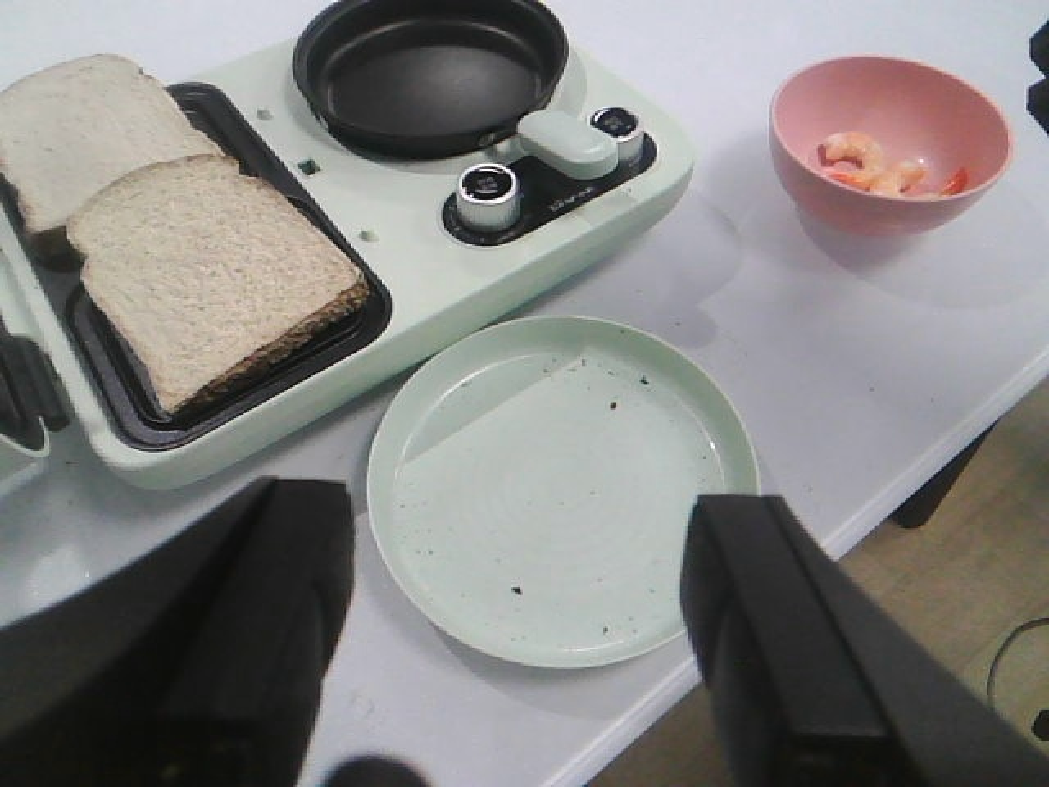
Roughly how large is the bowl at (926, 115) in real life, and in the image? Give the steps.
Real size: about 13.4 cm
Opposite edges: (771, 145), (1012, 145)
Size in the image = 1012 - 771 = 241 px
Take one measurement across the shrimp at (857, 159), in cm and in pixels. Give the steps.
Real size: about 3.6 cm
Opposite edges: (825, 159), (884, 159)
Size in the image = 884 - 825 = 59 px
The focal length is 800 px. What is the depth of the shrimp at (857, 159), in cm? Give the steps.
Distance = focal length * real size / size in the image = 800 * 3.6 / 59 = 48.8 cm
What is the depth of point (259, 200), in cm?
41.2
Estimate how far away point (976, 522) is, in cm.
120.2
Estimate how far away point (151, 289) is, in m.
0.374
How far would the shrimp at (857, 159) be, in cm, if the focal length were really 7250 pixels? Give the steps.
Distance = focal length * real size / size in the image = 7250 * 3.6 / 59 = 442.4 cm
